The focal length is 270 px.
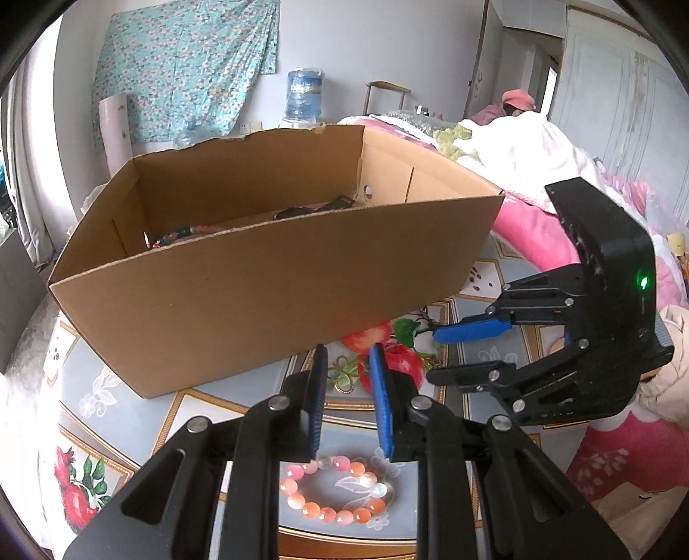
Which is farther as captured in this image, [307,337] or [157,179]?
[157,179]

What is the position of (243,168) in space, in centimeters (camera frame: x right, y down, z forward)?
(-11.8, -14.3, 27.1)

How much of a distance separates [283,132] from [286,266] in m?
0.228

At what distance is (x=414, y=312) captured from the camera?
23.0 centimetres

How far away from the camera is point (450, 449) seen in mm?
56

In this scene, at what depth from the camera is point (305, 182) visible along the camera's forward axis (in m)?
0.323

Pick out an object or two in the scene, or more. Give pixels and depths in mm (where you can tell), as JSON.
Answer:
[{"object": "pink blanket", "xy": [525, 232], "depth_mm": 333}, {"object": "floral curtain", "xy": [181, 64]}, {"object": "cardboard box", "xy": [267, 275], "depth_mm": 121}, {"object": "water bottle", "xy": [303, 97]}, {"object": "pink-orange bead bracelet", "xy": [336, 491]}]

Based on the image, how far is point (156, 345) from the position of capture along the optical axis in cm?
11.6

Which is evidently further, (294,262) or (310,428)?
(294,262)

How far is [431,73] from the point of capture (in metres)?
1.688

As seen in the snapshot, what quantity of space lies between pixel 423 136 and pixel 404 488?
0.797 m

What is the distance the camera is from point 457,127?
0.562 metres

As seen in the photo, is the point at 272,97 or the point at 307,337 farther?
the point at 272,97

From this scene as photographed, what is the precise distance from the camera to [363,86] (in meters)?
1.658

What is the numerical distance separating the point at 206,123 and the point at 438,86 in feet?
6.614

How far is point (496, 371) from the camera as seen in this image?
5.31 inches

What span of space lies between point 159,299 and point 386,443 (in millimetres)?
109

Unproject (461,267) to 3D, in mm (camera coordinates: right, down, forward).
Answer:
(100, -19, 212)
